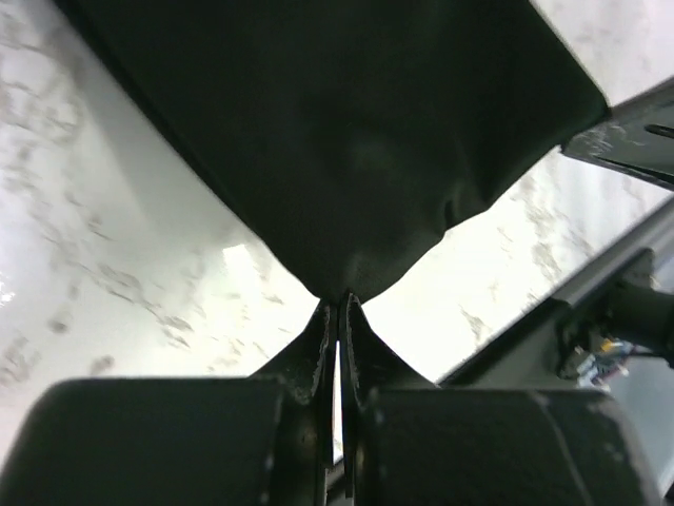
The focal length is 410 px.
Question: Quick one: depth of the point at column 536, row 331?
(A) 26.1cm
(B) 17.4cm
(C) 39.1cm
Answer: C

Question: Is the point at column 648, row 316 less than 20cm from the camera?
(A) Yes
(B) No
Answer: B

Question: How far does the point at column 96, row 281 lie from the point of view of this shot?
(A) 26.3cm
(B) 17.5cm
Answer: B

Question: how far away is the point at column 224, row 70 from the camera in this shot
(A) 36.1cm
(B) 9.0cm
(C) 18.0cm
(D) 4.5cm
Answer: C

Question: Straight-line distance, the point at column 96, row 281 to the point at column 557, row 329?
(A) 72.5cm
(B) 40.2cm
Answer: B

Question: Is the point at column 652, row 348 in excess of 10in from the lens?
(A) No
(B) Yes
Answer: B

